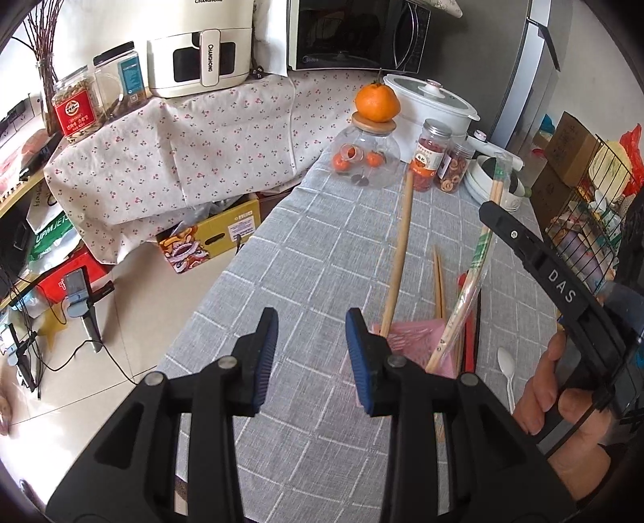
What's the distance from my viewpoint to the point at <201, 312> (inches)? 11.4 inches or so.
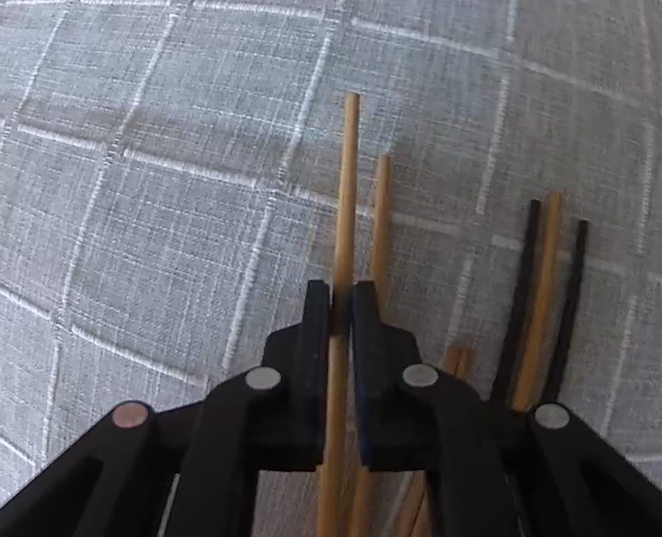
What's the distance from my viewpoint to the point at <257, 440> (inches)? 2.9 inches or so.
